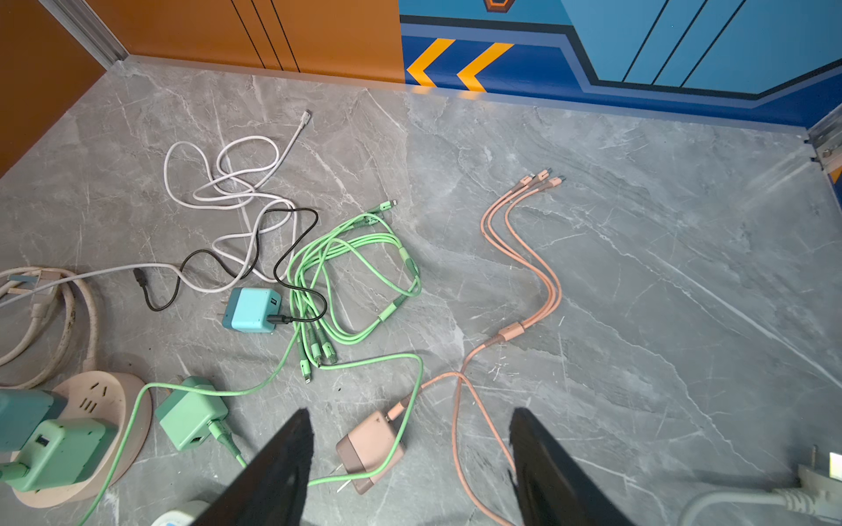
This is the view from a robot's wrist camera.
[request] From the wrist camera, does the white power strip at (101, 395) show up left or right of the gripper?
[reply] Left.
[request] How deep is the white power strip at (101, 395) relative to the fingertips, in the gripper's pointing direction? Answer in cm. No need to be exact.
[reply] Roughly 13 centimeters.
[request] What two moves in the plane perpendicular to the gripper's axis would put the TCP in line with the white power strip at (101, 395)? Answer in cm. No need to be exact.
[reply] 29 centimeters left, 15 centimeters down.
